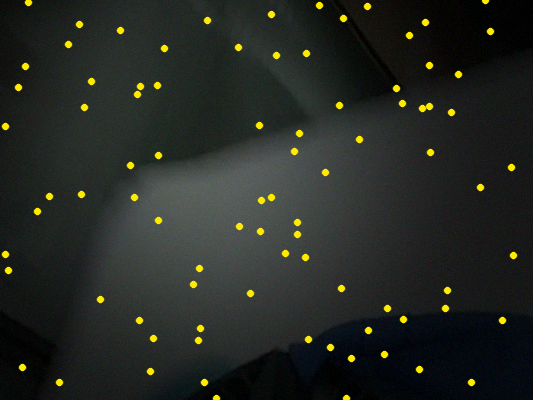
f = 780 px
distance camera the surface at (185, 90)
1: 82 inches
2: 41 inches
2

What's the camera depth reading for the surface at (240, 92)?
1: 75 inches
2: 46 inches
2

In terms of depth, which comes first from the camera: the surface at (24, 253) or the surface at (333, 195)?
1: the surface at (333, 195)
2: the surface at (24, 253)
1

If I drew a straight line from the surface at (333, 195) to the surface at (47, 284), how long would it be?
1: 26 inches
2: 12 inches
2

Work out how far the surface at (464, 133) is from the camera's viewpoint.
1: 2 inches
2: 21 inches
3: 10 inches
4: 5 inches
2

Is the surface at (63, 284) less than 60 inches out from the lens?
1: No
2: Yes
2

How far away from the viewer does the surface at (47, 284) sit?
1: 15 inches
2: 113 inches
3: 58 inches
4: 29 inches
4

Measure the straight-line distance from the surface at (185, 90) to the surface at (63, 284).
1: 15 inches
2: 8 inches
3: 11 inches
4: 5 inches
1

